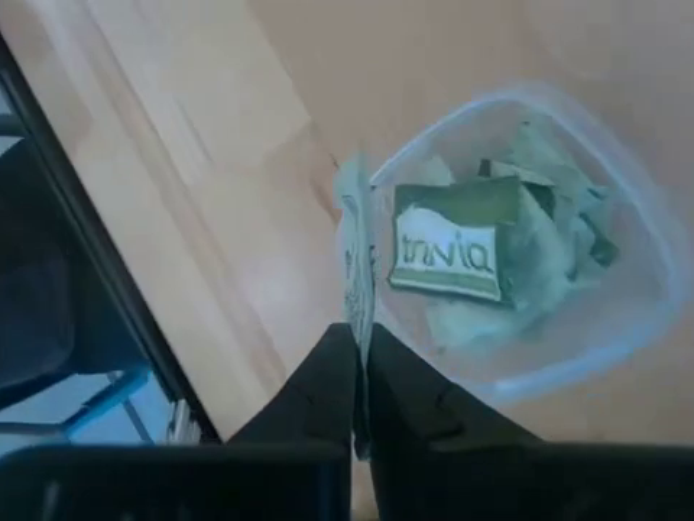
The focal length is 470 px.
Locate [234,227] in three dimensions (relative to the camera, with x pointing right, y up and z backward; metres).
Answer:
(-0.063, 0.018, -0.258)

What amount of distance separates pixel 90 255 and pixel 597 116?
0.322 m

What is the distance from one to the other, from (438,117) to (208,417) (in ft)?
0.824

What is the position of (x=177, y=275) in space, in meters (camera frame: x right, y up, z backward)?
(-0.109, -0.010, -0.293)

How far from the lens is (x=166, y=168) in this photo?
0.881 feet

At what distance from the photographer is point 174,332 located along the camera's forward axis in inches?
12.31

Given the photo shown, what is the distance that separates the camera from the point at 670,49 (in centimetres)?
14.9

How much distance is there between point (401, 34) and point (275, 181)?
3.54 inches

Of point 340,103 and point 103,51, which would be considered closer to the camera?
point 340,103

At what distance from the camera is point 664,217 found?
0.163 meters

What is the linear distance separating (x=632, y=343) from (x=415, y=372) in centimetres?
14.2

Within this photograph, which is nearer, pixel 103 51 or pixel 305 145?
pixel 305 145

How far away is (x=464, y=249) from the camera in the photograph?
0.150 m

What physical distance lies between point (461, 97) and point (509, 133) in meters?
0.024

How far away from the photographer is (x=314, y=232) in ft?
0.762

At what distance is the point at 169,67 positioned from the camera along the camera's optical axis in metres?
0.245

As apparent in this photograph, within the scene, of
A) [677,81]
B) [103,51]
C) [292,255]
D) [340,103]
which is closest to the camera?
[677,81]

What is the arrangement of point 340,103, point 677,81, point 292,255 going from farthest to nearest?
point 292,255 > point 340,103 > point 677,81

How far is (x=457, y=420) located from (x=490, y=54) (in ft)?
0.493

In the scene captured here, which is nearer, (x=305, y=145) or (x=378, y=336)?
(x=378, y=336)

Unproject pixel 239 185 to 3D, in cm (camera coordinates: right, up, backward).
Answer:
(-5.8, 4.0, -24.7)

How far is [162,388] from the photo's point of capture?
33.5cm

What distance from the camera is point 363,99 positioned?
0.655 feet
